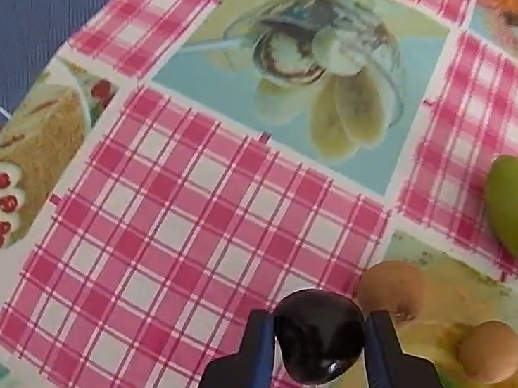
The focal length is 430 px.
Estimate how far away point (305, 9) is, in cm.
20.7
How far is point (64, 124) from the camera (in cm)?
16.2
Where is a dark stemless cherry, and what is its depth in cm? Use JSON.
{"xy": [319, 349], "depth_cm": 11.8}
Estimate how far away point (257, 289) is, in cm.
16.1
